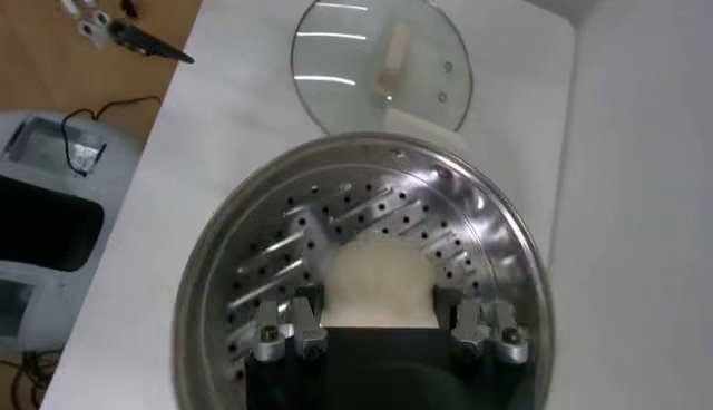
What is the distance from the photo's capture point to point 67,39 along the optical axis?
1.180 m

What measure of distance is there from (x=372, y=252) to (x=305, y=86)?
0.361 meters

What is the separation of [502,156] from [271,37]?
393 millimetres

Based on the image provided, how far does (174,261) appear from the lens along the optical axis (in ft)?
1.488

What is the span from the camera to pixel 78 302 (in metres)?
0.863

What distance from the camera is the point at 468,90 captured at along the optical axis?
1.907ft

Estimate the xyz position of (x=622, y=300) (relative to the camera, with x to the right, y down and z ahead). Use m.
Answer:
(0.317, 0.110, 0.444)

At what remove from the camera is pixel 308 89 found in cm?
52.7

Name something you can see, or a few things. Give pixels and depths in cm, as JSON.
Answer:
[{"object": "baozi", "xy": [378, 284], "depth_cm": 23.3}, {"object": "tray", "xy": [280, 269], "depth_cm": 33.0}]

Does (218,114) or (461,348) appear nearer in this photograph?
(461,348)

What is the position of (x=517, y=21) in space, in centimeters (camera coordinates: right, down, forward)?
(27.0, -32.3, 63.1)

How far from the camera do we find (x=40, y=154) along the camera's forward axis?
0.954 metres

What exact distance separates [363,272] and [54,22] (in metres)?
1.507

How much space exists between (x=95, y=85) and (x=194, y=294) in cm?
125.9

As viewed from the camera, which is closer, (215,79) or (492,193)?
(492,193)

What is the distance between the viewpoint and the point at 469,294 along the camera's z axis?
1.193 ft

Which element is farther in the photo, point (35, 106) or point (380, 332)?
point (35, 106)

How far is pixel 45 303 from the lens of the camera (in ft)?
2.804
